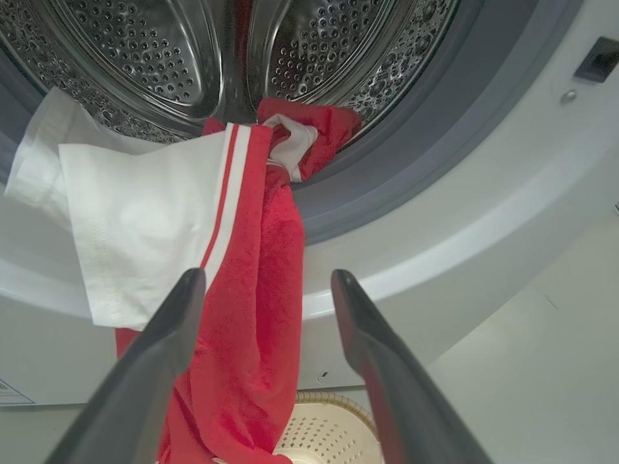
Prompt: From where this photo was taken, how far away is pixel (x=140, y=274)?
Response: Approximately 7.4 in

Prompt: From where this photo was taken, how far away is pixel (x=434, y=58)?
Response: Approximately 7.9 in

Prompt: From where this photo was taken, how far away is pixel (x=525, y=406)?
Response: Approximately 20.5 in

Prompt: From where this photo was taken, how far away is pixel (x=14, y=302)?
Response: Approximately 7.6 in

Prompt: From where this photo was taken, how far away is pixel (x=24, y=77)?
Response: Approximately 6.7 in

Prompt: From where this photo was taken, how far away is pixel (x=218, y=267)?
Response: Approximately 7.7 in

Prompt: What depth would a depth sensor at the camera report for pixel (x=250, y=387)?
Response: Approximately 10.0 in

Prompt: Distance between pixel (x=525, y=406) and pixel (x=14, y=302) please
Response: Approximately 26.3 in

